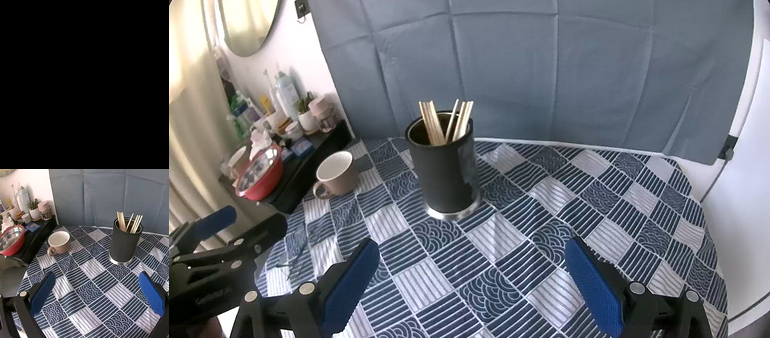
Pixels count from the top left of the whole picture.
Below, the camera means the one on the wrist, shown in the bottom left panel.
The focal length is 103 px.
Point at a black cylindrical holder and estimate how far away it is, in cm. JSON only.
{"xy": [124, 244], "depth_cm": 34.6}
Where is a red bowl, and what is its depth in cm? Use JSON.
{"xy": [10, 240], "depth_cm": 36.7}
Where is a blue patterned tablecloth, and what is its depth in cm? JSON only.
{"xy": [97, 285], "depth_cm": 35.1}
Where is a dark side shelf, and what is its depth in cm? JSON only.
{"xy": [30, 238], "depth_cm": 42.8}
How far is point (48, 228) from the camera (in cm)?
53.5
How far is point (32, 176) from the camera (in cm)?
41.4
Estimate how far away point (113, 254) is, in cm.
41.1
